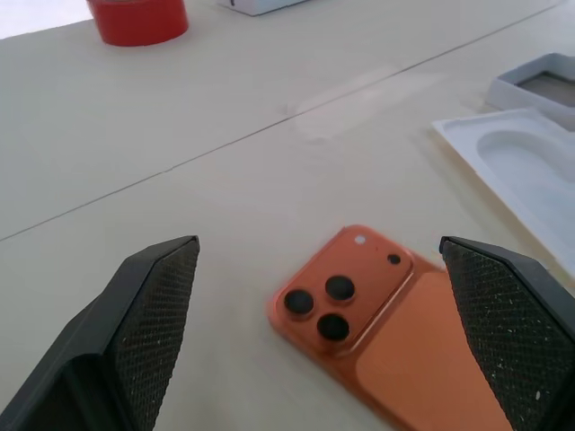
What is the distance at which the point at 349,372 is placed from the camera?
0.14m

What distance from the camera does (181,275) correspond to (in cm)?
8.9

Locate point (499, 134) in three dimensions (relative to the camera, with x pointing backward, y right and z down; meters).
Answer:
(-0.261, 0.157, -0.062)

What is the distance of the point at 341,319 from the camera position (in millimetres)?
156

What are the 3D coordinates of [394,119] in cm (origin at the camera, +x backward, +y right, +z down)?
(-28.6, 8.6, -7.9)

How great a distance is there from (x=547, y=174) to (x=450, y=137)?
0.215ft

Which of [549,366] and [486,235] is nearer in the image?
[549,366]

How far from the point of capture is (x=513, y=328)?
7.0 centimetres

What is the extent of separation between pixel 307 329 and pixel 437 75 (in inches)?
11.66

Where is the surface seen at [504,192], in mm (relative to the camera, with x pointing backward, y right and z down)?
(-214, 132, -15)

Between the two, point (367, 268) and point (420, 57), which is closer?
point (367, 268)

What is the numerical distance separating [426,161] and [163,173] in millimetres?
183

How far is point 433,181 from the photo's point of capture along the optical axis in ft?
0.76

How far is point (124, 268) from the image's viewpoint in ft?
0.24

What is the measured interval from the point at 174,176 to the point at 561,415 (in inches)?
9.06

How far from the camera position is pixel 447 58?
366mm

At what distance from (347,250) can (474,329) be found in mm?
99

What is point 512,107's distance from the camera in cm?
29.3

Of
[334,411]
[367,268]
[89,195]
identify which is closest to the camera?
[334,411]

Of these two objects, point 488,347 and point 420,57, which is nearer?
point 488,347

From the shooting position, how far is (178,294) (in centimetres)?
8.6

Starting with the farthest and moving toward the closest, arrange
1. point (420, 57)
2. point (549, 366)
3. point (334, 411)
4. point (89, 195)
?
point (420, 57) → point (89, 195) → point (334, 411) → point (549, 366)
